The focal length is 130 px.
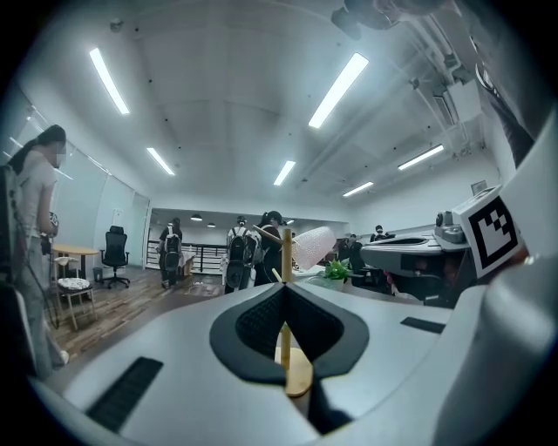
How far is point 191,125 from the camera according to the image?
2426mm

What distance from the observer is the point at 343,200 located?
6138 millimetres

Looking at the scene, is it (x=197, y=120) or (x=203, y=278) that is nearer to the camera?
(x=197, y=120)

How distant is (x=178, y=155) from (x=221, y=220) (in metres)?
3.19

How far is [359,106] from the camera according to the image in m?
1.90

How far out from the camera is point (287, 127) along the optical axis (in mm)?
2728

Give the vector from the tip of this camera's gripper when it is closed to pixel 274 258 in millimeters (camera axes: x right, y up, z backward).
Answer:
(-94, -387, -1341)

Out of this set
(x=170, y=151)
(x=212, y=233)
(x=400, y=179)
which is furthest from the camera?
(x=212, y=233)

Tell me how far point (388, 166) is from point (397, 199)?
138.2cm

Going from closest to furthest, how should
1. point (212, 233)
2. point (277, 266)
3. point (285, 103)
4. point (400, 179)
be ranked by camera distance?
point (277, 266) → point (285, 103) → point (400, 179) → point (212, 233)

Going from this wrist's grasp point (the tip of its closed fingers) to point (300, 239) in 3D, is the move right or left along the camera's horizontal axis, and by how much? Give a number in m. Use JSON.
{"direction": "right", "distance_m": 0.032}

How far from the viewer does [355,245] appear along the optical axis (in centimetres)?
222.5

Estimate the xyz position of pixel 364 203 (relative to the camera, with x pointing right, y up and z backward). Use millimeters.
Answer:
(3710, 727, -5367)

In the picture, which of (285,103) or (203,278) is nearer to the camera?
(285,103)

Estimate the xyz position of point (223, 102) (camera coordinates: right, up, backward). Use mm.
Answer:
(-1181, 2387, -2015)

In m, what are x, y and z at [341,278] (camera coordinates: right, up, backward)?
(0.369, -0.366, -0.736)

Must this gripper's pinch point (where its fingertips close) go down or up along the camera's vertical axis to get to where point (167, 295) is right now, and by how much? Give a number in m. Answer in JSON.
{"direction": "down", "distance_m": 0.370}

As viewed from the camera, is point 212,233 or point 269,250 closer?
point 269,250

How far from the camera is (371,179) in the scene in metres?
4.29

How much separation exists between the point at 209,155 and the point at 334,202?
5444 mm

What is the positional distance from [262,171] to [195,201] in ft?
8.56

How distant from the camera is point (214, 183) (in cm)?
438.6

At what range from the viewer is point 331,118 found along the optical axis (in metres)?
2.34

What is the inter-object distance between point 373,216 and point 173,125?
24.180 ft

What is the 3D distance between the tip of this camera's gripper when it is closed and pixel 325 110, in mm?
2171

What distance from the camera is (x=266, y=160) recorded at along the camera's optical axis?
395.2 centimetres

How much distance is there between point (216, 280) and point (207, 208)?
8.054 feet
